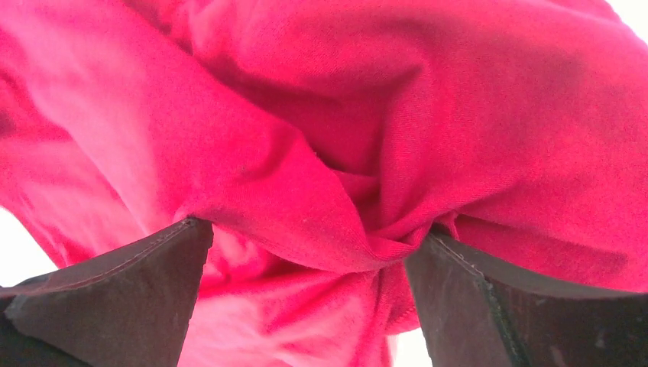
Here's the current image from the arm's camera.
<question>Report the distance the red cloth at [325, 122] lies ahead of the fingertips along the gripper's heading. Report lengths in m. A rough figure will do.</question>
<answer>0.02 m</answer>
